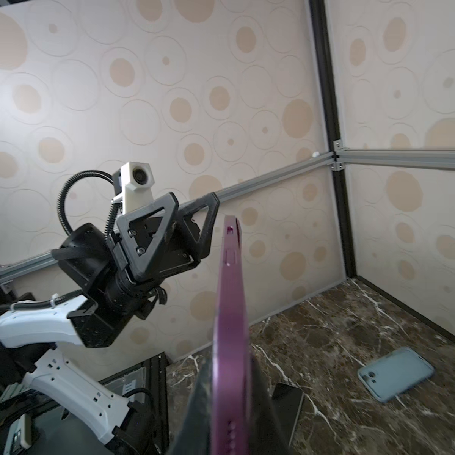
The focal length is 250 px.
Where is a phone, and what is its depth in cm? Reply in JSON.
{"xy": [401, 370], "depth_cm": 58.2}
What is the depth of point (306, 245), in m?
0.906
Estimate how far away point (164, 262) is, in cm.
27.8
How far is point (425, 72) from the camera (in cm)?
51.4
